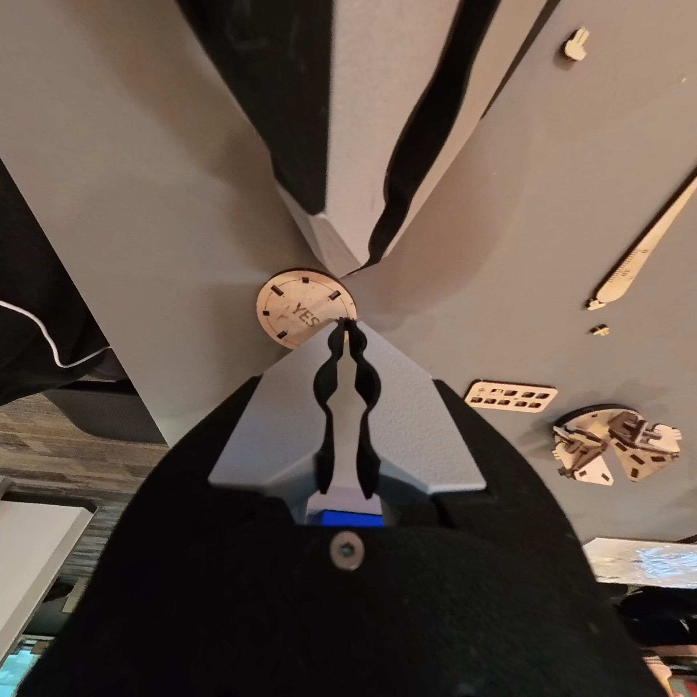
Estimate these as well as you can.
Is the round wooden disc at x=298, y=305 farther from the camera than the shiny sheet at x=641, y=562, or is it the other way around?
The shiny sheet is further away.

depth from camera for the surface at x=59, y=345
Approximately 0.203 meters.

please estimate depth for the surface at x=64, y=79
Roughly 0.098 meters from the viewpoint.

Please tell me whether the surface at x=404, y=289 or the surface at x=105, y=491 is farther from the camera.
the surface at x=105, y=491

Find which of the surface at x=408, y=146 and the surface at x=499, y=403 lies farther from the camera.
The surface at x=499, y=403, it's more distant.

